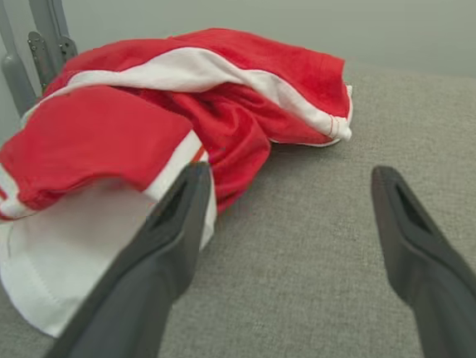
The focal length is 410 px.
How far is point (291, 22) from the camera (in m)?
0.678
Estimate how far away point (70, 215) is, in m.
0.197
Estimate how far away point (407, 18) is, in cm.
66.7
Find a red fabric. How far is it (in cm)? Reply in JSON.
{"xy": [103, 130], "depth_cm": 18.9}
